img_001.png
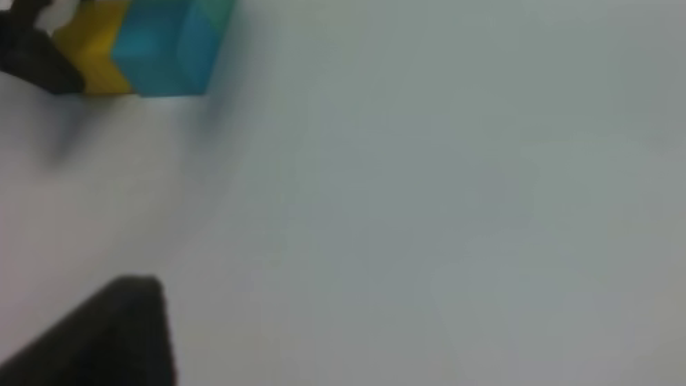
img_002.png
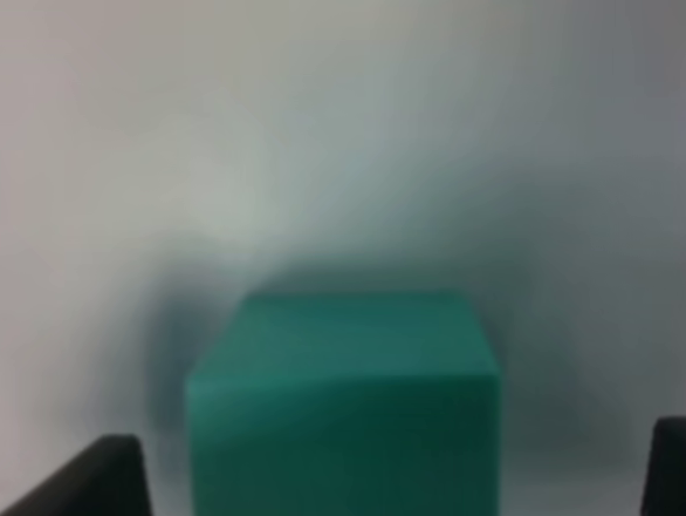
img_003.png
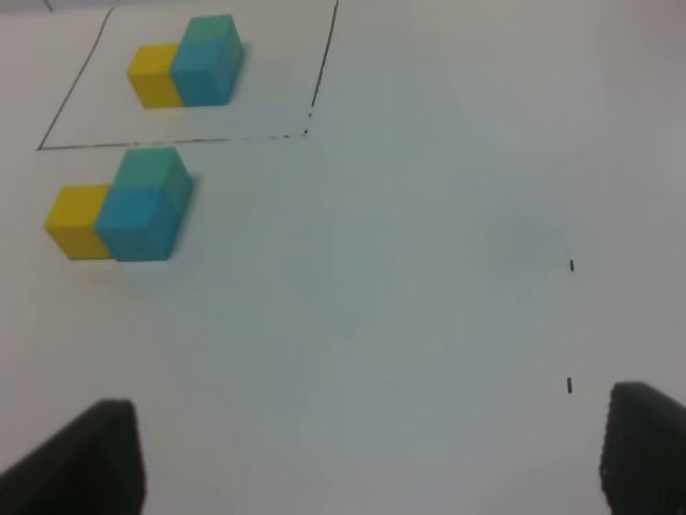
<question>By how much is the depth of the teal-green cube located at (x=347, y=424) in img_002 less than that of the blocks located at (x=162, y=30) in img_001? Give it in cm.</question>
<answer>37.1 cm</answer>
